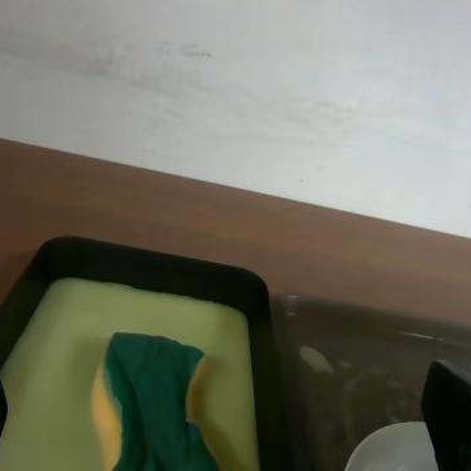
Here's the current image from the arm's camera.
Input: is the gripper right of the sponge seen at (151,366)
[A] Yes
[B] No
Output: [A] Yes
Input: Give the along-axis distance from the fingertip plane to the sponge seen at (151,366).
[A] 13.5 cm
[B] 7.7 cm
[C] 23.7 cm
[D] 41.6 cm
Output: [A] 13.5 cm
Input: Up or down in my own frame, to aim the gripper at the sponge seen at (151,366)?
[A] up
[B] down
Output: [B] down
